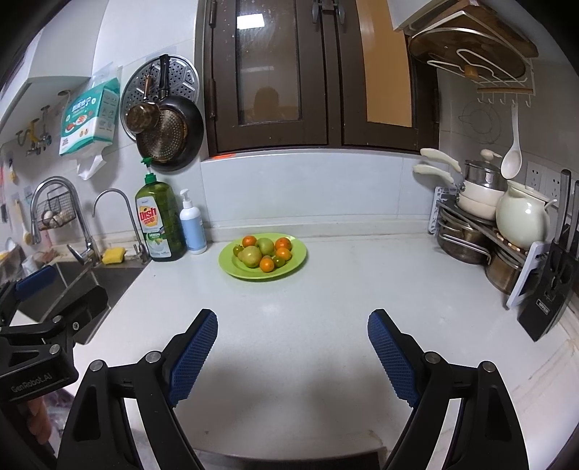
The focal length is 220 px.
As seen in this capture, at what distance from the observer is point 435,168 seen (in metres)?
0.516

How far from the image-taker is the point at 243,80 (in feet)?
1.727

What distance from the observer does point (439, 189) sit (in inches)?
22.58

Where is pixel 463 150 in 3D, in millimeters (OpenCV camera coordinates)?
(558, -319, 517)

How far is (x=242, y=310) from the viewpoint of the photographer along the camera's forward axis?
1.350ft

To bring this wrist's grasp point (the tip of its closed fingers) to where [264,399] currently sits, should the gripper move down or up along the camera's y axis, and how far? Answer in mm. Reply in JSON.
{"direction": "down", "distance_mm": 167}

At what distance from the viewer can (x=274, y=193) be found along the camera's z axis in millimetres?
624

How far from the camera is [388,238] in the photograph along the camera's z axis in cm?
65.0

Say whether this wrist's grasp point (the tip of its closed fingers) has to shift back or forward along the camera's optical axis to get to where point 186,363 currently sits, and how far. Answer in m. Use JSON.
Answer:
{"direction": "back", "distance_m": 0.052}

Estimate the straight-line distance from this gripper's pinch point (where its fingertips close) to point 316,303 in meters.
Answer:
0.303

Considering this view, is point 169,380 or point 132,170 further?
point 132,170

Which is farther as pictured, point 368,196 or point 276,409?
point 368,196

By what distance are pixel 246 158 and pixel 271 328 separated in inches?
17.60

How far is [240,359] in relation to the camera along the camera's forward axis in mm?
311

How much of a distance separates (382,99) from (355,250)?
493 millimetres

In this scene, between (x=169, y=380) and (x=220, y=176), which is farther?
(x=220, y=176)

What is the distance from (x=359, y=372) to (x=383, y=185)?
0.528 metres

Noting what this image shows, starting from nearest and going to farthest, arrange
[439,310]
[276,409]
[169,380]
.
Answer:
1. [169,380]
2. [276,409]
3. [439,310]

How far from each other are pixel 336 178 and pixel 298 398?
54.8 cm

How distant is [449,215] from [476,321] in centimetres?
31.5

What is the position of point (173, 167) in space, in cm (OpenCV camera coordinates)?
(-34.9, -23.6, 55.7)

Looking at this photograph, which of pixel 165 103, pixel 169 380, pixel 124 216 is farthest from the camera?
pixel 124 216

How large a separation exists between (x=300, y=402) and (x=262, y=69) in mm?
800

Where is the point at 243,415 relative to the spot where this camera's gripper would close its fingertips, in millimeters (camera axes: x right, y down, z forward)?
(-65, 181, 98)

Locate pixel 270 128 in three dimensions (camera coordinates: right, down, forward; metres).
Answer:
(-0.066, -0.357, 0.594)

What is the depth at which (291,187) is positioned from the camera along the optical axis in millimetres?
616

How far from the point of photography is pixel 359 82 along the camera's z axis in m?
0.515
